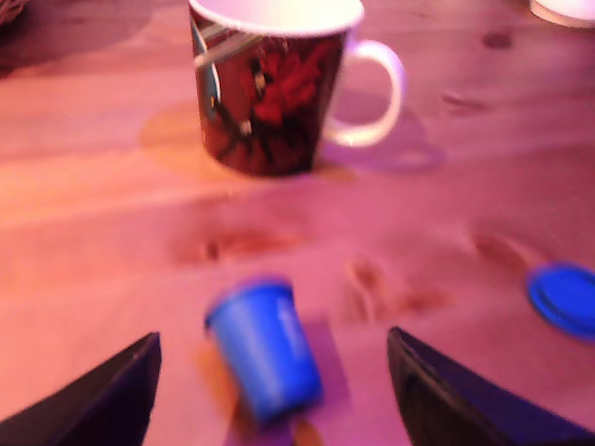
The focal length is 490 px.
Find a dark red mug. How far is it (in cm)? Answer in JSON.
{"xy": [272, 33], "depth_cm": 20.0}
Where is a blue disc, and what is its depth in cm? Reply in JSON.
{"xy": [559, 289], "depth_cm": 20.5}
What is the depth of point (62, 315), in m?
0.185
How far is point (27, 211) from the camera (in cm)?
22.5
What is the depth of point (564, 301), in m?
0.200
